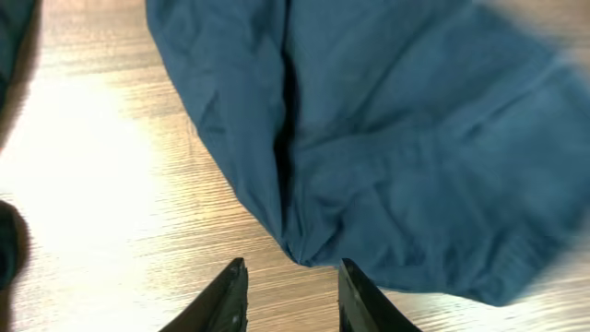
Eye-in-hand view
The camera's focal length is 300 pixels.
(1) What is the true 3D distance from the spot at pixel x=465, y=290 to the spot at pixel x=30, y=273? (Unit: meters) Answer in a sentence.
Solution: It's about 0.394 m.
(2) Which is farther out, the spot at pixel x=239, y=78 or the spot at pixel x=408, y=35? Answer in a sentence.
Solution: It's the spot at pixel x=408, y=35.
(3) Measure how far the spot at pixel x=408, y=35 and the spot at pixel x=414, y=18 are from each other. (Unit: meters) Answer in a sentence.
Solution: It comes to 0.018 m.
(4) What's the camera's distance to the spot at pixel x=465, y=290? (Unit: meters) Tell me briefly.
Solution: Roughly 0.298 m from the viewpoint.
